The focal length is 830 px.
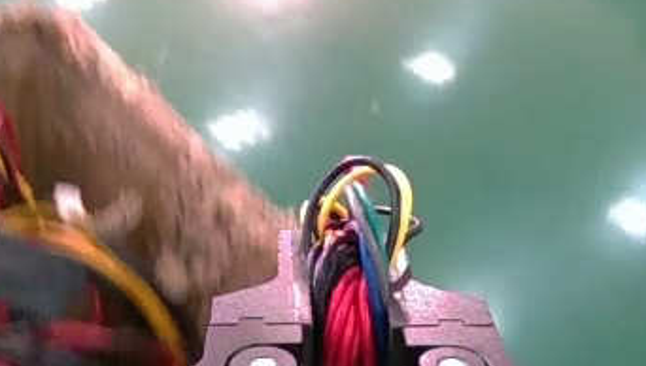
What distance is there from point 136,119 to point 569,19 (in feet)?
7.759

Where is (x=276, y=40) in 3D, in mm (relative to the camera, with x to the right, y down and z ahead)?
(-111, -331, 1969)

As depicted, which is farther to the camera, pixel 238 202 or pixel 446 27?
pixel 446 27

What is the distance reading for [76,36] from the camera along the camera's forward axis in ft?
0.847

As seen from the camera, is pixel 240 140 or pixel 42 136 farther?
pixel 240 140

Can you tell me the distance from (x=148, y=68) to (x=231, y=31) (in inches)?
10.70

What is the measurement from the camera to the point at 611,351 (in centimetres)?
146.2

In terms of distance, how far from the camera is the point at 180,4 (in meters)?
1.994

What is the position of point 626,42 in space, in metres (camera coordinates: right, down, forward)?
(0.852, -0.392, 2.407)

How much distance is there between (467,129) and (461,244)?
1.278ft

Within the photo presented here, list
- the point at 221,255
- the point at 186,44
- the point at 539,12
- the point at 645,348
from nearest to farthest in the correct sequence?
the point at 221,255 < the point at 645,348 < the point at 186,44 < the point at 539,12

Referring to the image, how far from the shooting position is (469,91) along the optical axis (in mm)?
2009

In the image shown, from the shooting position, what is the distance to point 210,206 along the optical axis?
0.218 meters

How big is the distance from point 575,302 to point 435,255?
27.3cm

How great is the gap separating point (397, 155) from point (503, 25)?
75.1 cm

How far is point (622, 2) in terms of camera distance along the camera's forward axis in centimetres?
261.2

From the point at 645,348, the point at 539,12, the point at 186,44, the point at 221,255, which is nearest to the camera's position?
the point at 221,255

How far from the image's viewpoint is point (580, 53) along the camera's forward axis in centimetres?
228.9

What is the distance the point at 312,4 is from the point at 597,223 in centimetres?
90.2

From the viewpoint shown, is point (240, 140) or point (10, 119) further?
point (240, 140)

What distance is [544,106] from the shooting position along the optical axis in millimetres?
2042

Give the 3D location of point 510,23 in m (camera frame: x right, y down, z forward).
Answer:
(0.509, -0.431, 2.320)

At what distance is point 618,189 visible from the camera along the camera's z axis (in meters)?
1.847
